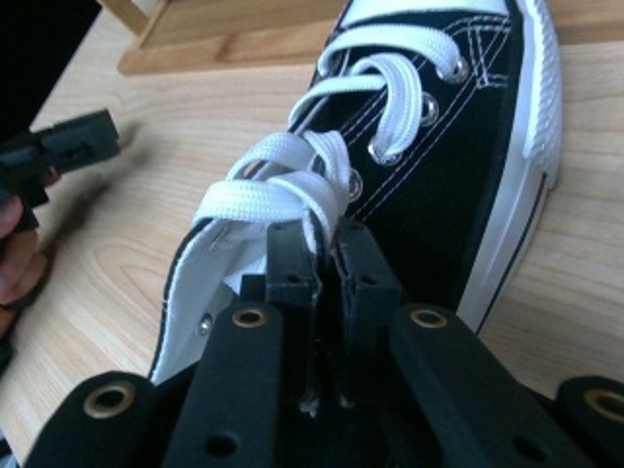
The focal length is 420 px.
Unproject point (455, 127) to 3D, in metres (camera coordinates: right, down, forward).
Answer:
(0.047, -0.035, 0.145)

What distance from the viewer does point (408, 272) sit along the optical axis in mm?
127

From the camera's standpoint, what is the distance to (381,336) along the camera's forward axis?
0.080 m

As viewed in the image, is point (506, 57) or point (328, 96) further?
point (328, 96)

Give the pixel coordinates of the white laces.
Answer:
(289,164)

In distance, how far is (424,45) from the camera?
0.501 feet

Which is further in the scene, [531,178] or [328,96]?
[328,96]

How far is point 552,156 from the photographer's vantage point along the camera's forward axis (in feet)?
0.451

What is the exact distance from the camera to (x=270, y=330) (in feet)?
0.224

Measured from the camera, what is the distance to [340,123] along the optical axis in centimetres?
16.4

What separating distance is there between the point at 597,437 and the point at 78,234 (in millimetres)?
317

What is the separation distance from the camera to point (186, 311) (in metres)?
0.110

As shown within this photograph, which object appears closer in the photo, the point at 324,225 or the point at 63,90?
the point at 324,225

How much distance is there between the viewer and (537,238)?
14.2 centimetres

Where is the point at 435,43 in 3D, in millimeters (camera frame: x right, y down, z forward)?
(42, -66, 151)

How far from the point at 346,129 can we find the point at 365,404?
10.6 cm

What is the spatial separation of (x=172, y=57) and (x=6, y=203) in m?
0.156

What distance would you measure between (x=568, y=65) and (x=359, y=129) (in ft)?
0.254
